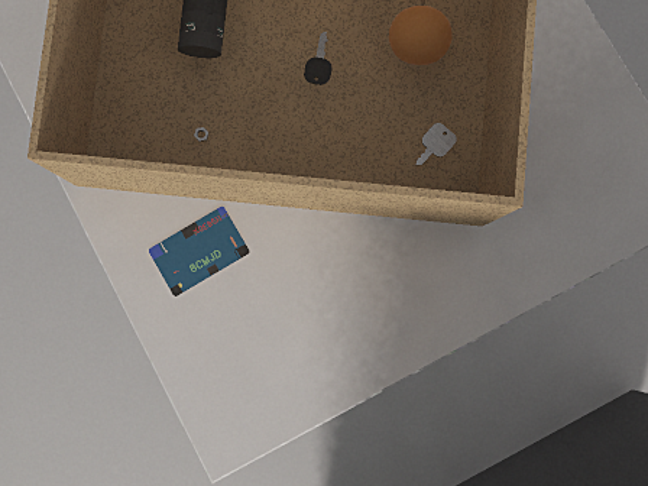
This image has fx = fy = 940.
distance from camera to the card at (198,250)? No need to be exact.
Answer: ~36 inches
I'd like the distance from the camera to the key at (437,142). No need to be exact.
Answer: ~36 inches
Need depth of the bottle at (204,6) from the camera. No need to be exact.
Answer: ~35 inches
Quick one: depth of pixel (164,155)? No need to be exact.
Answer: ~36 inches
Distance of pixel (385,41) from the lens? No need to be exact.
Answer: ~37 inches
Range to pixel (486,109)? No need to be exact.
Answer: ~36 inches
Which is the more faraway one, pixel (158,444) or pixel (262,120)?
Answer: pixel (158,444)
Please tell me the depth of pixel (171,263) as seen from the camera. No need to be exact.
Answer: ~36 inches
